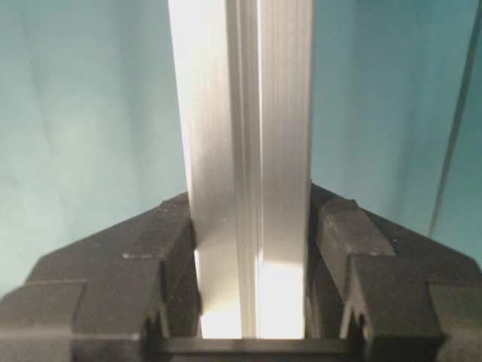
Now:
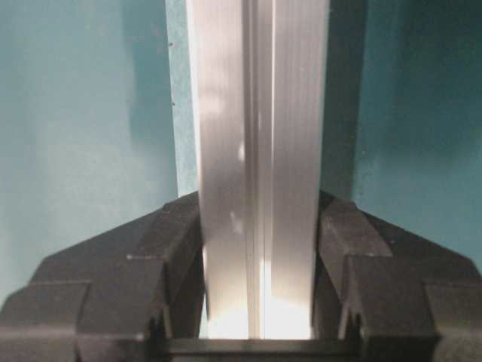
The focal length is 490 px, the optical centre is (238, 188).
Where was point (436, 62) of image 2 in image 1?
out of view
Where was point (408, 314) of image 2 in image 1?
on the gripper
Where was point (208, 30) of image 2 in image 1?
out of view
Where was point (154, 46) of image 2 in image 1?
out of view
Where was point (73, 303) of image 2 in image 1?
on the gripper
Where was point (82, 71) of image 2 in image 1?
out of view
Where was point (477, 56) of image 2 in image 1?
out of view
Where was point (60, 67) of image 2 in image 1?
out of view
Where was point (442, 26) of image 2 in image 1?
out of view
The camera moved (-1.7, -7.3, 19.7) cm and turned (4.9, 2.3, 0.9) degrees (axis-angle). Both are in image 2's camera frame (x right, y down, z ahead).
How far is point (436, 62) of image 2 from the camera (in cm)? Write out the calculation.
Same point in image 1: out of view, so can't triangulate
Depth ≈ 16.2 cm
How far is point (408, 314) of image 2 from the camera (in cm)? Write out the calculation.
Same point in image 1: it moves with the camera, so can't triangulate
Depth ≈ 7.2 cm
